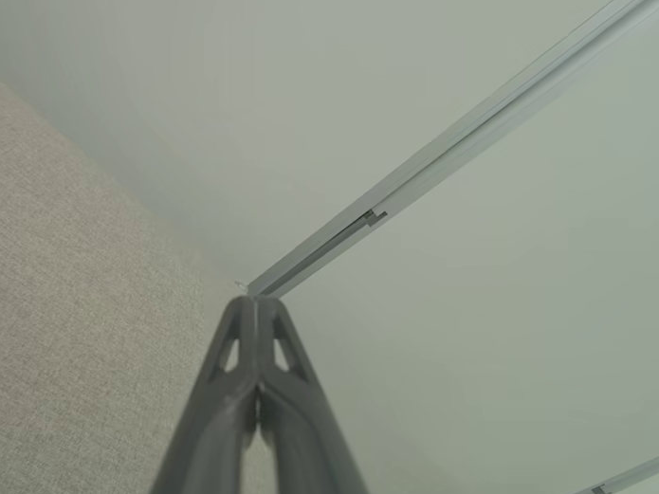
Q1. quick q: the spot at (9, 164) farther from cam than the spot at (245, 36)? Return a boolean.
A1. false

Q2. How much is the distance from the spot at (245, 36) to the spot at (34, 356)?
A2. That's roughly 53.9 centimeters.

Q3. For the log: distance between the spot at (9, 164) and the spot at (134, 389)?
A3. Somewhere around 16.9 centimeters.

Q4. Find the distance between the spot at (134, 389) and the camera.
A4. Around 23.6 centimeters.

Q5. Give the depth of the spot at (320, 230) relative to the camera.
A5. It's about 77.6 centimeters away.

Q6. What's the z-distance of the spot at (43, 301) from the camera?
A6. It's 22.3 centimeters away.

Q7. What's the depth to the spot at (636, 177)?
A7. Looks like 77.6 centimeters.

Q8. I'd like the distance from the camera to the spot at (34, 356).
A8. The camera is 19.8 centimeters from the spot at (34, 356).

